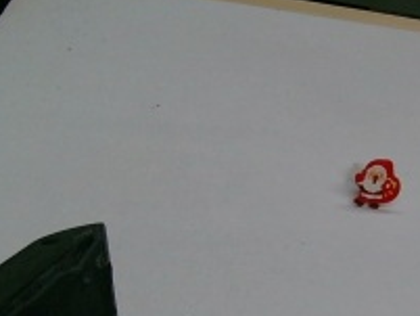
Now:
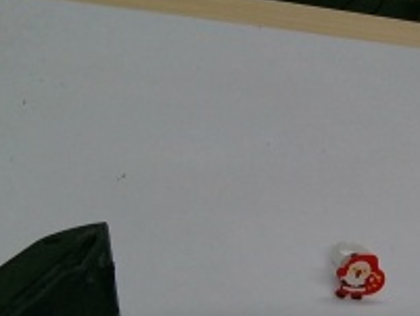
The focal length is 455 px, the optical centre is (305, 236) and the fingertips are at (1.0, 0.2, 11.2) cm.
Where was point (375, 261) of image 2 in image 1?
[391, 166]
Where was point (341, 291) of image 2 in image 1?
[359, 199]
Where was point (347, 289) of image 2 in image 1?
[365, 196]
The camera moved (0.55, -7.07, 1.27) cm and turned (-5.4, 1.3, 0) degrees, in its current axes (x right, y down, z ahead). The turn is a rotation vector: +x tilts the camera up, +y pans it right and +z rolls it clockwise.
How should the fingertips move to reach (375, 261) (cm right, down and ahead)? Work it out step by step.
Same point in image 1: (391, 166)
Lens distortion: small
Corrected for the turn = (391, 166) rotated by (5.4, -1.3, 0) degrees = (382, 122)
Shift in y = 122 - 261 = -139 px
Pixels from centre = 122 - 236 = -114 px
Depth = (focal length * move down - pixels from centre * move ahead) / shift = (455 * (-7.07) - (-114) * 1.27) / (-139) = (-3216.85 - (-144.78)) / (-139) = -3072.07 / (-139) = 22.1 cm
Right of the camera = (x - centre x) * depth / focal length = (375 - 305) * 22.1 / 455 = 3.4 cm
Down from the camera = (y - centre y) * depth / focal length = (261 - 236) * 22.1 / 455 = 1.2 cm
From the fingertips = (right, down, depth) - fingertips = (3.4, 1.2, 22.1) - (1.0, 0.2, 11.2) = (2.4, 1.0, 10.9) cm
Between the fingers? no
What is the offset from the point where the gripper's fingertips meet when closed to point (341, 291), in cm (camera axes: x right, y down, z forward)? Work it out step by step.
Same point in image 1: (359, 199)
Lens distortion: small
Corrected for the turn = (359, 199) rotated by (5.4, -1.3, 0) degrees = (349, 156)
Shift in y = 156 - 291 = -135 px
Pixels from centre = 156 - 236 = -80 px
Depth = (focal length * move down - pixels from centre * move ahead) / shift = (455 * (-7.07) - (-80) * 1.27) / (-135) = (-3216.85 - (-101.6)) / (-135) = -3115.25 / (-135) = 23.1 cm
Right of the camera = (x - centre x) * depth / focal length = (341 - 305) * 23.1 / 455 = 1.8 cm
Down from the camera = (y - centre y) * depth / focal length = (291 - 236) * 23.1 / 455 = 2.8 cm
From the fingertips = (right, down, depth) - fingertips = (1.8, 2.8, 23.1) - (1.0, 0.2, 11.2) = (0.8, 2.6, 11.9) cm
Between the fingers? no
